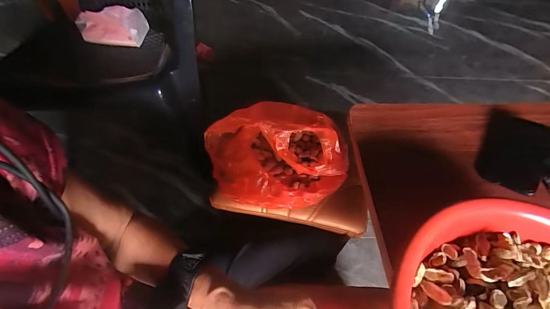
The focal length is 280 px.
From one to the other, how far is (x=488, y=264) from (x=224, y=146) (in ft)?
1.433

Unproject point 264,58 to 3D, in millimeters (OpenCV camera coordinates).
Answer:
(-47, -414, 1228)

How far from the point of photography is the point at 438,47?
4.649ft

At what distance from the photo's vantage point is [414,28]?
1414 mm

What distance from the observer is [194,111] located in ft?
3.396

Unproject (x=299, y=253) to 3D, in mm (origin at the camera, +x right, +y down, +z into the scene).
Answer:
(45, 184, 526)

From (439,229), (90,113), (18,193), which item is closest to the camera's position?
(18,193)

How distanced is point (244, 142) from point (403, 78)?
3.173 ft

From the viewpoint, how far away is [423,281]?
334mm

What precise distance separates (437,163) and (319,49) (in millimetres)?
951

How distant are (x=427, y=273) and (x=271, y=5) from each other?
134.4cm

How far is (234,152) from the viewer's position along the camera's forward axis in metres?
0.534

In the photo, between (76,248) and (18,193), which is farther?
(76,248)

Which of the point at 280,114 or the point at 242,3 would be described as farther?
the point at 242,3

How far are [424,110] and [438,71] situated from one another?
934 millimetres

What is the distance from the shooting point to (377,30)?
1.385 m

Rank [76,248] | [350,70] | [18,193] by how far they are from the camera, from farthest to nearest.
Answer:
[350,70], [76,248], [18,193]

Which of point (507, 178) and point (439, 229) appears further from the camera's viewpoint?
point (507, 178)

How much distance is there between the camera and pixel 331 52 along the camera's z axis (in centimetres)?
131.3

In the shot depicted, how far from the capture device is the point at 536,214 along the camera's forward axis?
35.0cm

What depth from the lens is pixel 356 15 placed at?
1.410 meters

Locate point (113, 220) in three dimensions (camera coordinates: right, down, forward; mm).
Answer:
(-189, 78, 331)

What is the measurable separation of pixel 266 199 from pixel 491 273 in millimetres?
317
